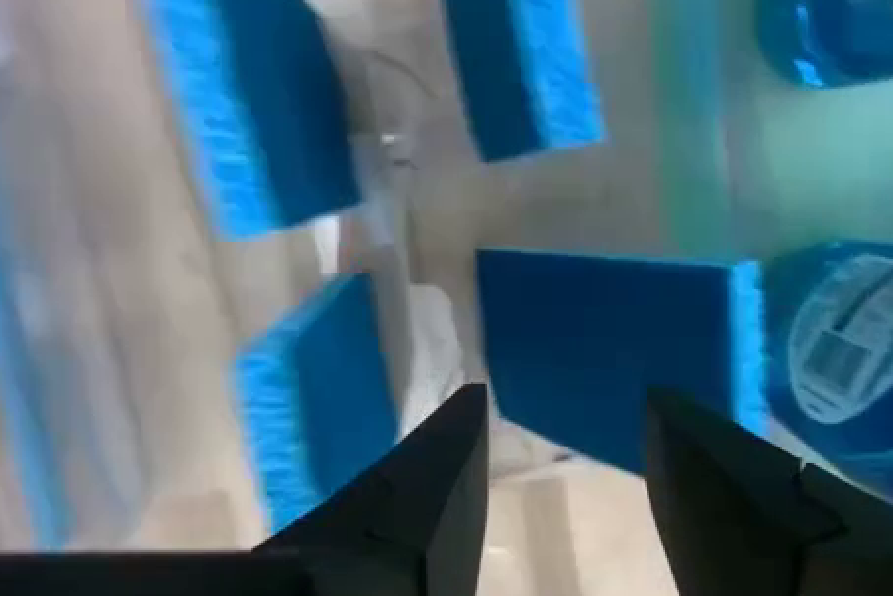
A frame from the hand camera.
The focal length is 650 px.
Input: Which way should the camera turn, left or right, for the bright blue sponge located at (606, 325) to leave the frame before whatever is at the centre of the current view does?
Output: Left
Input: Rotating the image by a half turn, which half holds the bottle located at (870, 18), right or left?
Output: Left
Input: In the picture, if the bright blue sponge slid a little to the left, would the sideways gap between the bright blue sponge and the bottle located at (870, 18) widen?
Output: Yes
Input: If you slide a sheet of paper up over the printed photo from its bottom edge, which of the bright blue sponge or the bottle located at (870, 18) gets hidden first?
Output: The bright blue sponge
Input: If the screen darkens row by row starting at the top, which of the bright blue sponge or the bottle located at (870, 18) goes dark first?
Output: The bottle
